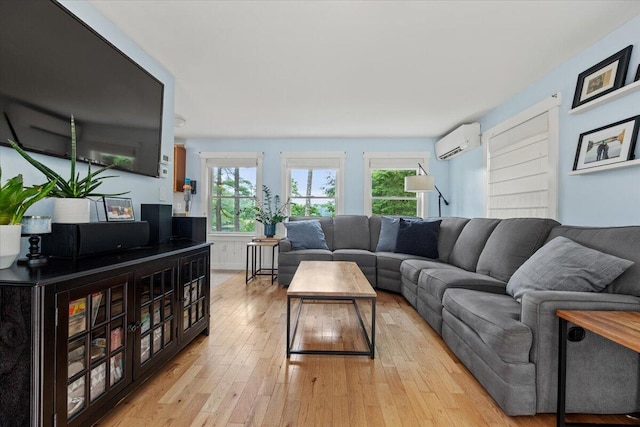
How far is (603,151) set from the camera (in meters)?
2.21

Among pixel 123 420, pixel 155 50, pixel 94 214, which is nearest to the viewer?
pixel 123 420

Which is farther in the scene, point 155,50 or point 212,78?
point 212,78

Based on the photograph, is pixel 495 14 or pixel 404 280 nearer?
pixel 495 14

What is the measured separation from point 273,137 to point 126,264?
412 centimetres

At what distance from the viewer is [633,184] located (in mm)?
2021

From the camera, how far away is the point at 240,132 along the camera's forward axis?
496 cm

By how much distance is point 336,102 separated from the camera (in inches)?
141

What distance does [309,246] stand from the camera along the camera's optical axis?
4.27 metres

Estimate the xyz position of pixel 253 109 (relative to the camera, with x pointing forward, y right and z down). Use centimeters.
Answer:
(386, -86, -134)

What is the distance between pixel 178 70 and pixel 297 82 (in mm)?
1132

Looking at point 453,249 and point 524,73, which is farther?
point 453,249

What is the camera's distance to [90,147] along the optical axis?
1844mm

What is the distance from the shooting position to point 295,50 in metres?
2.47

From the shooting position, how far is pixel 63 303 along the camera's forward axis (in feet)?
3.73

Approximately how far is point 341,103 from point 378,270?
217cm

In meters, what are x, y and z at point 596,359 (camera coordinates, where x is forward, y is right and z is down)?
(1.46, 1.35, 0.71)

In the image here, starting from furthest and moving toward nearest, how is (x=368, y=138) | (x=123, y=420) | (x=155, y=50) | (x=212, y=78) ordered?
(x=368, y=138) → (x=212, y=78) → (x=155, y=50) → (x=123, y=420)

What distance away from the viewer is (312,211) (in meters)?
5.35

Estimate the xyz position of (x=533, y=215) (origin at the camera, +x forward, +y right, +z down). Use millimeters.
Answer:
(2992, 2139, 20)

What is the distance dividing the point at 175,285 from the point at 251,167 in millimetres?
3694

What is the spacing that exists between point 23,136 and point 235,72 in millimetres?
1839

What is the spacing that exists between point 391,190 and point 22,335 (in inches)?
192
